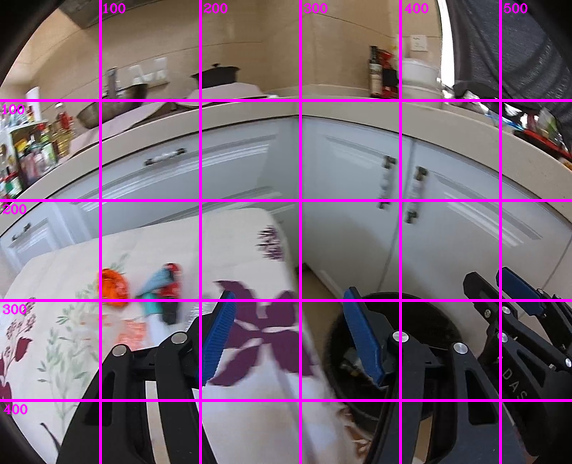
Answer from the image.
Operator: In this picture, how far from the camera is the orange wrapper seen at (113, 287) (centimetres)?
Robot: 18.6 centimeters from the camera.
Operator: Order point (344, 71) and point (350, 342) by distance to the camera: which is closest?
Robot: Point (350, 342), I think.
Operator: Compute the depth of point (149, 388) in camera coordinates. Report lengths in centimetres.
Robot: The depth is 12.6 centimeters.
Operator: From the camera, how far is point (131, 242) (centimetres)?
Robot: Close to 30.5 centimeters.
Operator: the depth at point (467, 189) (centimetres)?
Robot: Looks like 26.7 centimeters.
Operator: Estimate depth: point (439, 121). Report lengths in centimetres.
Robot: Looks like 24.3 centimeters.
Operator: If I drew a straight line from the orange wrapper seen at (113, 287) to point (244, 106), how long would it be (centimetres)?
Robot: About 52.7 centimeters, straight-line.
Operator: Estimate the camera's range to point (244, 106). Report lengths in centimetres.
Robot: Around 50.4 centimeters.
